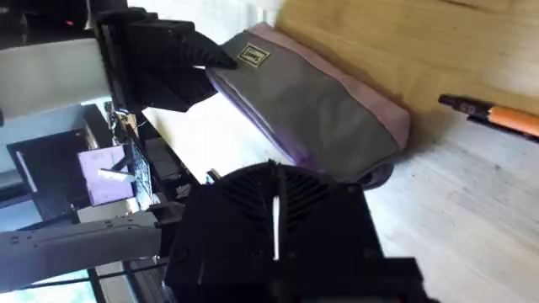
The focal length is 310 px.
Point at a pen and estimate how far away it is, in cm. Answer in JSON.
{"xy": [502, 118], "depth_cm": 20.0}
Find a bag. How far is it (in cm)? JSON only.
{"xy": [333, 124], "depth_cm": 24.6}
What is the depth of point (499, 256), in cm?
22.9
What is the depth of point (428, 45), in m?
0.23
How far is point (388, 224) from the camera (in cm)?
30.4
